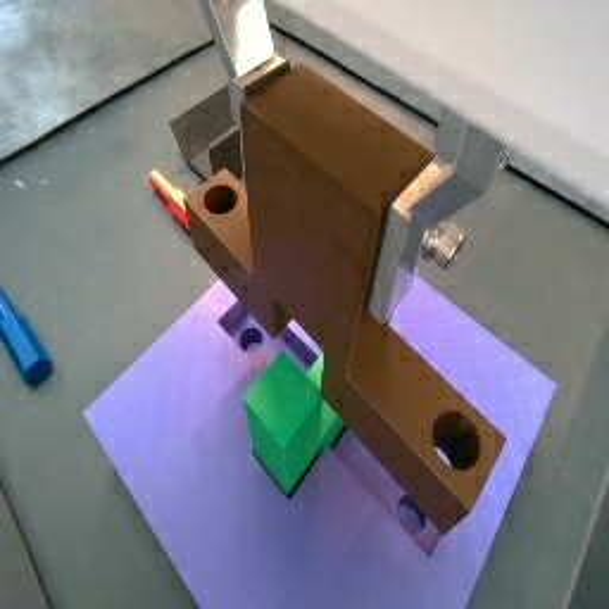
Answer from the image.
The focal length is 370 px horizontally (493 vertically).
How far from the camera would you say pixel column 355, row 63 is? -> 55.2 centimeters.
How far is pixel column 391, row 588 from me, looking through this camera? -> 19.9 centimeters.
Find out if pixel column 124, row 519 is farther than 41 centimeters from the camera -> No.
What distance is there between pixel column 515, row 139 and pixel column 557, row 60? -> 1.0 centimeters.
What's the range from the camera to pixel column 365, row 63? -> 55.0 centimeters.
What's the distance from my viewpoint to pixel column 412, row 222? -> 10.9 centimeters.
